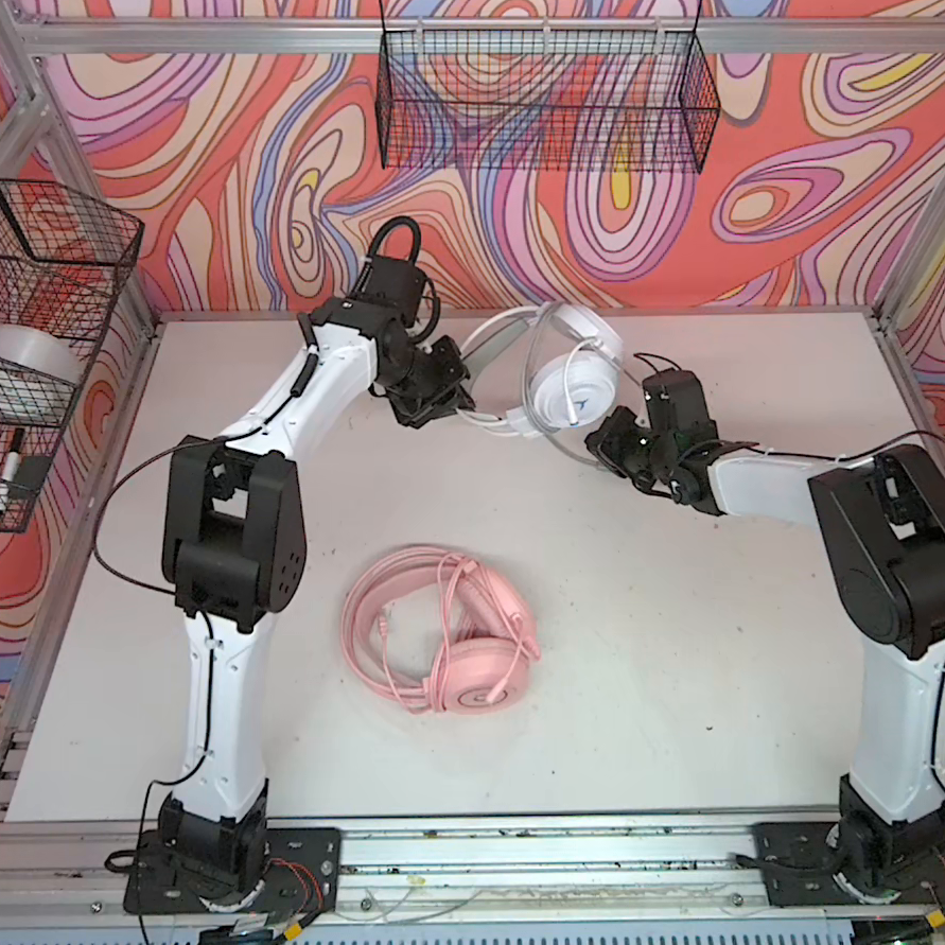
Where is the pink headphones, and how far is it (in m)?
(489, 657), 0.794 m
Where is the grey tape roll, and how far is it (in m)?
(44, 354), 0.751 m
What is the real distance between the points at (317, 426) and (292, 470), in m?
0.08
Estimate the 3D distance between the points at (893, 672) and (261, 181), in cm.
95.7
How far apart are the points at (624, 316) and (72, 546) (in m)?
0.88
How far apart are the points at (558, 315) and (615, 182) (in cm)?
33.2
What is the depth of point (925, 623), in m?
0.55
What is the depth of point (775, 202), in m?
1.15
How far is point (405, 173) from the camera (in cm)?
110.3
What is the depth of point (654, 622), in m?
0.91
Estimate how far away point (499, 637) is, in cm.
81.8
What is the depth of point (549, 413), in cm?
85.5
